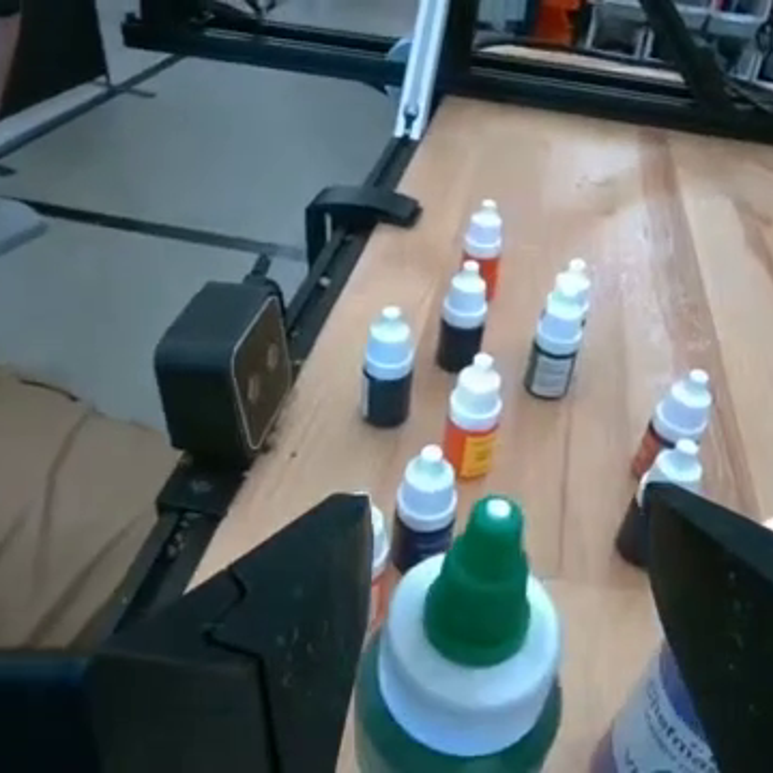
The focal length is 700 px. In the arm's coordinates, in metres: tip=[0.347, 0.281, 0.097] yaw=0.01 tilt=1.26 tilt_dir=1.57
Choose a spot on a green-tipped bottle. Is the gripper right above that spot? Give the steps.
Green-tipped bottle: pixel (456, 690)
Where the gripper would land: below the picture
Offset right in the picture ≈ -0.008 m
Offset up in the picture ≈ -0.025 m (measured in the arm's xy plane; from this camera angle, the point appears above the landing spot)
Picture right, in the arm's axes = (cos(yaw), sin(yaw)) = (cos(0.01), sin(0.01)) = (1.000, 0.010)
Picture up, in the arm's axes = (-sin(yaw), cos(yaw)) = (-0.010, 1.000)
Move = offset right · picture right + offset up · picture up = -0.008 · (1.000, 0.010) + (-0.025) · (-0.010, 1.000) = (-0.008, -0.025) m
New position = tip + move = (0.347, 0.281) + (-0.008, -0.025) = (0.339, 0.256) m
Distance to move = √((-0.008)² + (-0.025)²) = 0.026 m
Lined up (within 0.02 m)? 0.026 ≥ 0.02, so no
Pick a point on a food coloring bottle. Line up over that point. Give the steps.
Food coloring bottle: pixel (475, 398)
Where the gripper would land: below the picture
Offset right in the picture ≈ 0.002 m
Offset up in the picture ≈ 0.106 m
Picture right, in the arm's axes = (cos(yaw), sin(yaw)) = (cos(0.01), sin(0.01)) = (1.000, 0.010)
Picture up, in the arm's axes = (-sin(yaw), cos(yaw)) = (-0.010, 1.000)
Move = offset right · picture right + offset up · picture up = 0.002 · (1.000, 0.010) + 0.106 · (-0.010, 1.000) = (0.001, 0.106) m
New position = tip + move = (0.347, 0.281) + (0.001, 0.106) = (0.348, 0.387) m
Distance to move = √(0.001² + 0.106²) = 0.106 m
Already lined up (within 0.02 m)? 0.106 ≥ 0.02, so no
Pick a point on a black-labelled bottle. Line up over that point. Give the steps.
Black-labelled bottle: pixel (467, 299)
Where the gripper would land: below the picture
Offset right in the picture ≈ 0.001 m
Offset up in the picture ≈ 0.166 m
Picture right, in the arm's axes = (cos(yaw), sin(yaw)) = (cos(0.01), sin(0.01)) = (1.000, 0.010)
Picture up, in the arm's axes = (-sin(yaw), cos(yaw)) = (-0.010, 1.000)
Move = offset right · picture right + offset up · picture up = 0.001 · (1.000, 0.010) + 0.166 · (-0.010, 1.000) = (-0.001, 0.166) m
New position = tip + move = (0.347, 0.281) + (-0.001, 0.166) = (0.346, 0.447) m
Distance to move = √((-0.001)² + 0.166²) = 0.166 m
Already lined up (within 0.02 m)? 0.166 ≥ 0.02, so no
